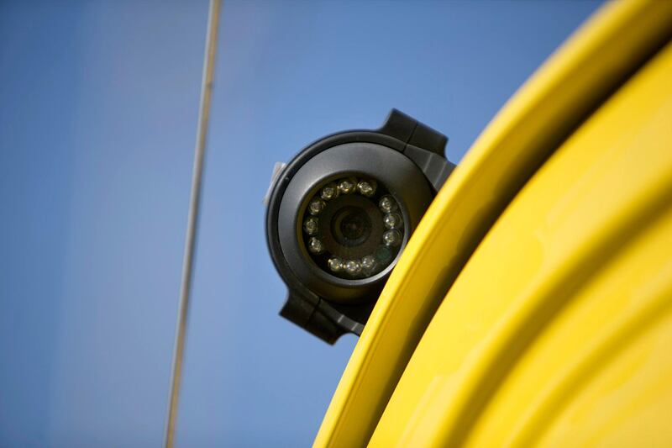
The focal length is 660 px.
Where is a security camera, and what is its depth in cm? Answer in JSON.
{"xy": [350, 218], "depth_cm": 26.2}
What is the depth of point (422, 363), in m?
0.18
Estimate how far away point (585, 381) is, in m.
0.16
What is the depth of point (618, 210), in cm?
15.8
